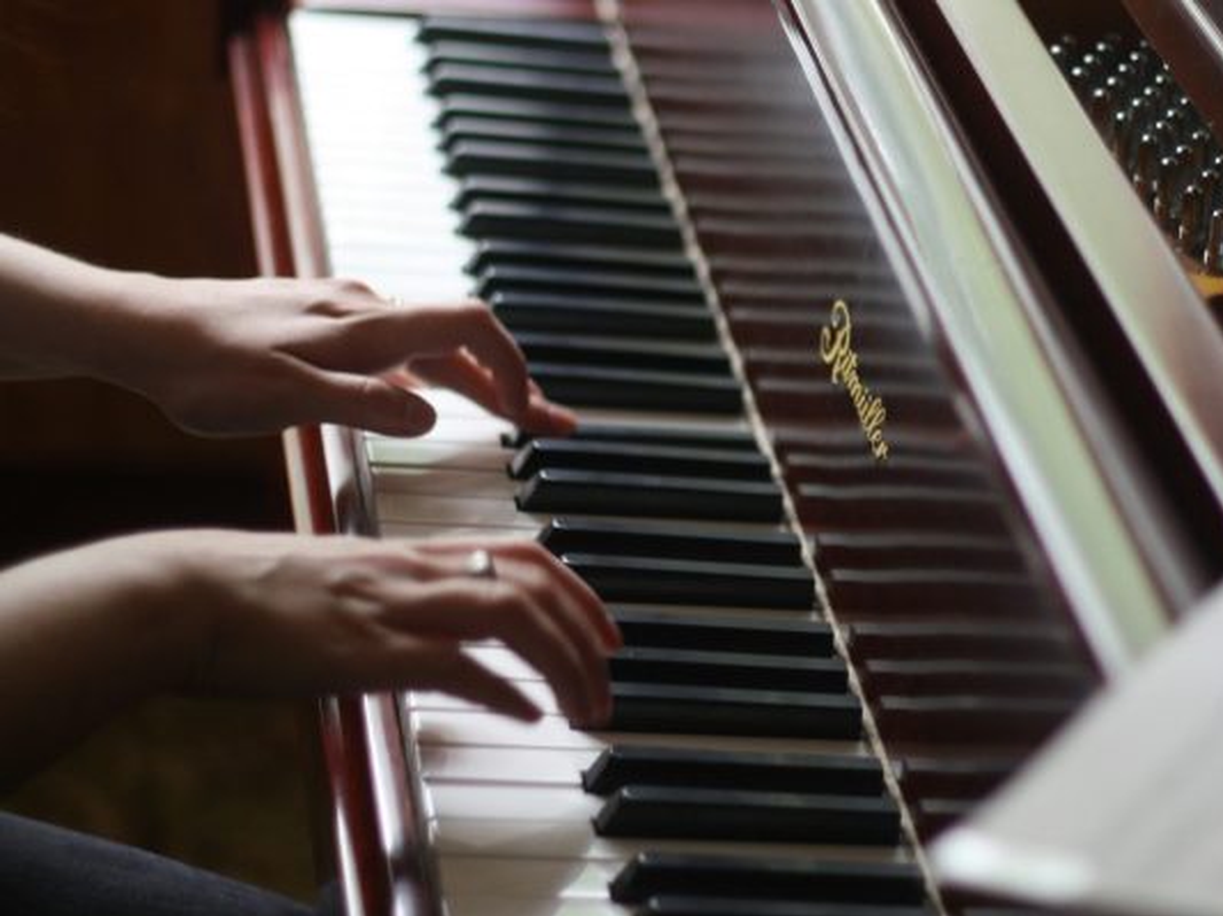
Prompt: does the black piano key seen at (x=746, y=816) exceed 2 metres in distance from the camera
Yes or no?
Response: No

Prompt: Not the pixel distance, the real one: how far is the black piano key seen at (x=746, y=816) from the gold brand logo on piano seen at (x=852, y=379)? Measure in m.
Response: ~0.180 metres

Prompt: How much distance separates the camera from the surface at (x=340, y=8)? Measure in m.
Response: ~1.558 metres

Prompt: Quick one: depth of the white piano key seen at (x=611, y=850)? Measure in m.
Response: ~1.065 metres

